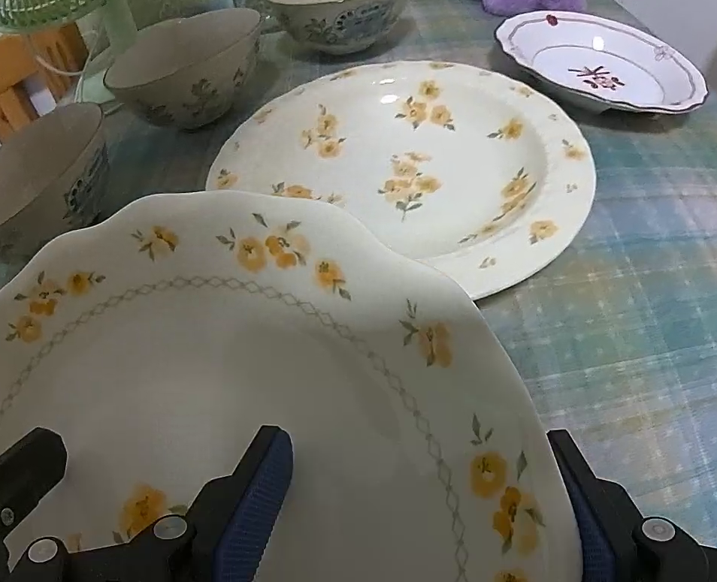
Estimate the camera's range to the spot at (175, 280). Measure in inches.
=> ~5.7in.
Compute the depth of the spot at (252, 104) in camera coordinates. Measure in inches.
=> ~13.7in.
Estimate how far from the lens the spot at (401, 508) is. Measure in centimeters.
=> ~10.5cm.
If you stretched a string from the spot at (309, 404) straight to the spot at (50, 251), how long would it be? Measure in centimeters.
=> ~10.9cm.
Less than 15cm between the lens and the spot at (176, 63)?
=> Nope.
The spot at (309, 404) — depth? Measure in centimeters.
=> ~12.6cm.
